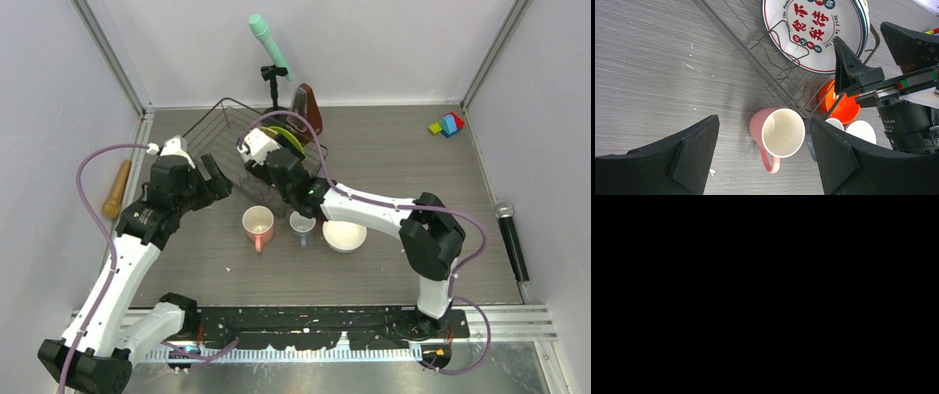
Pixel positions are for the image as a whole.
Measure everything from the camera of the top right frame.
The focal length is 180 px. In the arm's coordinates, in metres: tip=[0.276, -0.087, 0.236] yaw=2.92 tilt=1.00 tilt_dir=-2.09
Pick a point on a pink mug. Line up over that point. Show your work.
Pink mug: pixel (777, 134)
Going straight down, the gripper lands at: (720, 113)
Gap right in the image ≈ 0.113 m
Gap up in the image ≈ -0.044 m
Image right, in the arm's axes = (cos(yaw), sin(yaw)) = (cos(2.92), sin(2.92)) = (-0.976, 0.220)
Image up, in the arm's axes = (-sin(yaw), cos(yaw)) = (-0.220, -0.976)
Move = gap right · image right + gap up · image up = 0.113 · (-0.976, 0.220) + (-0.044) · (-0.220, -0.976) = (-0.101, 0.068) m
New position = tip + move = (0.276, -0.087) + (-0.101, 0.068) = (0.175, -0.019) m
Length of the move = √((-0.101)² + 0.068²) = 0.122 m
Lined up before moving (within 0.02 m)? 0.122 ≥ 0.02, so no
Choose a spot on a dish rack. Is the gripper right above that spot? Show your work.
Dish rack: pixel (749, 55)
Going straight down, the gripper lands at: (720, 113)
Gap right in the image ≈ 0.058 m
Gap up in the image ≈ 0.125 m
Image right, in the arm's axes = (cos(yaw), sin(yaw)) = (cos(2.92), sin(2.92)) = (-0.976, 0.220)
Image up, in the arm's axes = (-sin(yaw), cos(yaw)) = (-0.220, -0.976)
Move = gap right · image right + gap up · image up = 0.058 · (-0.976, 0.220) + 0.125 · (-0.220, -0.976) = (-0.084, -0.109) m
New position = tip + move = (0.276, -0.087) + (-0.084, -0.109) = (0.192, -0.196) m
Length of the move = √((-0.084)² + (-0.109)²) = 0.138 m
Lined up (within 0.02 m)? 0.138 ≥ 0.02, so no
